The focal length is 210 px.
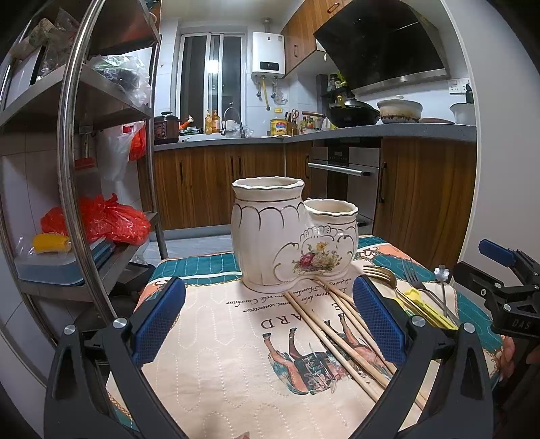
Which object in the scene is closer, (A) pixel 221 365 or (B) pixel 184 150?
(A) pixel 221 365

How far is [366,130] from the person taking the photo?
68.2 centimetres

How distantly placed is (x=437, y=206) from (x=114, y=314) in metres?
0.862

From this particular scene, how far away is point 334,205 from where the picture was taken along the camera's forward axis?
11.82 inches

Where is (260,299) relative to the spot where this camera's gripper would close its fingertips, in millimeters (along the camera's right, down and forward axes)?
(-9, 59, 109)

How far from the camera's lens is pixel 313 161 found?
3.937 ft

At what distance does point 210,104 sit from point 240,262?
2.229 m

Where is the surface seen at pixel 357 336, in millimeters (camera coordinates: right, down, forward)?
(91, 116, 172)

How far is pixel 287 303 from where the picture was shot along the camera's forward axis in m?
0.231

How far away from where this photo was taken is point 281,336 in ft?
0.594

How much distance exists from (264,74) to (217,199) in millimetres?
1407

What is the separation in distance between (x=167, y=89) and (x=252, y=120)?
95.6 cm

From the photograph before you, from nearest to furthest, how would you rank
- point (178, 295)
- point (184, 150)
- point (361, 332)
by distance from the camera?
1. point (178, 295)
2. point (361, 332)
3. point (184, 150)

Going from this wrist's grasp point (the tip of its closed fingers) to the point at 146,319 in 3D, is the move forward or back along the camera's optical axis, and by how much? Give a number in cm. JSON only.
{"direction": "back", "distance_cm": 6.1}

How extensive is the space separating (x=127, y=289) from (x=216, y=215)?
1.093m

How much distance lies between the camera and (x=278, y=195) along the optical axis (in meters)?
0.210

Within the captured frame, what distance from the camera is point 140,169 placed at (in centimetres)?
137.9

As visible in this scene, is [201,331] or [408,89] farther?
[408,89]

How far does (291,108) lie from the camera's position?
77.05 inches

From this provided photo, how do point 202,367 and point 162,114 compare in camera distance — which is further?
point 162,114

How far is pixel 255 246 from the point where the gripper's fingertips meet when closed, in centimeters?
9.2

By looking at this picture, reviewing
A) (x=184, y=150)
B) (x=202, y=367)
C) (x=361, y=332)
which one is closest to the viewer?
(x=202, y=367)

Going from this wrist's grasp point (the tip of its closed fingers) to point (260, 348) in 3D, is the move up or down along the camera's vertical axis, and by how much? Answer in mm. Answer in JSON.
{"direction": "down", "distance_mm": 83}

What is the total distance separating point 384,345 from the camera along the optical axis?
0.219ft

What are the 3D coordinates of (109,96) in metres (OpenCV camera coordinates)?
(-0.380, -0.301, 0.320)

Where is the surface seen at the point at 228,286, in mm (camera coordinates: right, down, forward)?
(-51, 85, 261)

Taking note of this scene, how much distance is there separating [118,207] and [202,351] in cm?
56.2
